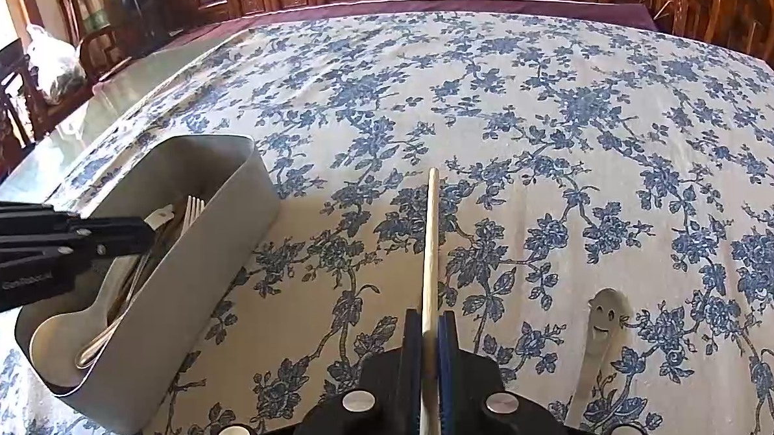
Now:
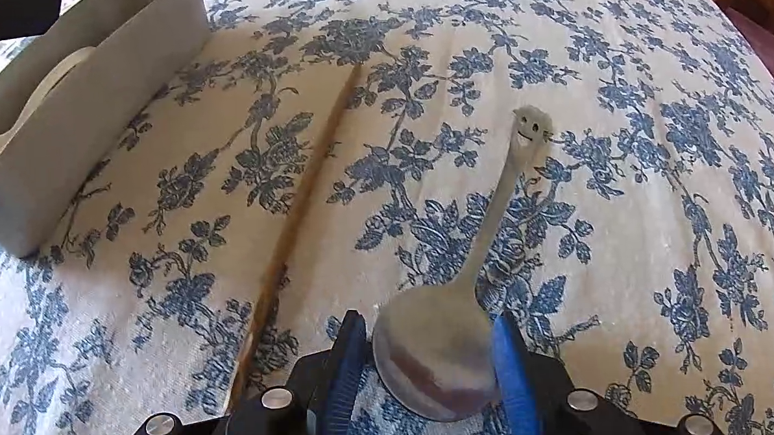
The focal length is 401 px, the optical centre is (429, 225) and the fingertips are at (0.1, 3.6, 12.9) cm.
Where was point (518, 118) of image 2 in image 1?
[593, 309]
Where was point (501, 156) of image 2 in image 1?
[579, 355]
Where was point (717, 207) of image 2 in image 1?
out of view
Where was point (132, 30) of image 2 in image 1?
[204, 219]
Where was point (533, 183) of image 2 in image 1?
[609, 381]
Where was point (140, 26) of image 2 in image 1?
[211, 213]
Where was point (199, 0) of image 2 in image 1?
[264, 173]
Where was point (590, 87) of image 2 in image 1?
[664, 243]
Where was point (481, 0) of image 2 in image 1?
[548, 141]
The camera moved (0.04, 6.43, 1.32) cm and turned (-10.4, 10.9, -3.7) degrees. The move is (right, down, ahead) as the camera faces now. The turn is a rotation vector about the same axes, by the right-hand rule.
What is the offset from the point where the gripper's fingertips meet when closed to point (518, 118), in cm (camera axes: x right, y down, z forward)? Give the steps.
Same point in image 1: (593, 309)
Lens distortion: too large to triangulate
Depth by eye ~ 19.3 cm
Right of the camera ~ 4.5 cm
Down from the camera ~ -5.4 cm
Offset = (right, down, depth) - fingertips = (4.5, -5.4, 19.3) - (0.1, 3.6, 12.9) = (4.4, -9.0, 6.4) cm
Would the fingertips close on that exact spot? no
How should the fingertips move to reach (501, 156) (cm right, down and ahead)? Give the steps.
Same point in image 1: (579, 355)
Lens distortion: too large to triangulate
Depth by eye ~ 18.2 cm
Right of the camera = (x - centre x) * depth / focal length = (501 - 429) * 18.2 / 401 = 3.3 cm
Down from the camera = (y - centre y) * depth / focal length = (156 - 225) * 18.2 / 401 = -3.1 cm
Offset = (right, down, depth) - fingertips = (3.3, -3.1, 18.2) - (0.1, 3.6, 12.9) = (3.2, -6.7, 5.3) cm
Would the fingertips close on that exact spot? no
